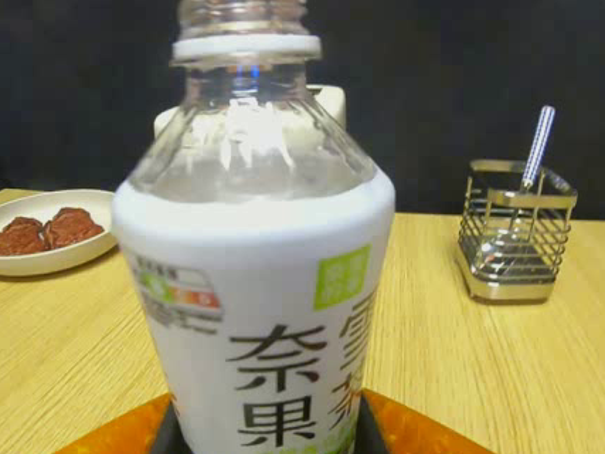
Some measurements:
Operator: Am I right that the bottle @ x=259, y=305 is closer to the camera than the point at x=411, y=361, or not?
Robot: Yes.
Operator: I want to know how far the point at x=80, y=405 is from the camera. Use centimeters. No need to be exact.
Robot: 22
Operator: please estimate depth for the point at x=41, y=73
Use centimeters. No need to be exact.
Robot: 58
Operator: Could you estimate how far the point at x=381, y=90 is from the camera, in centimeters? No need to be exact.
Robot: 47
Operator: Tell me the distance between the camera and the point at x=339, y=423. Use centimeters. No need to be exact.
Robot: 11
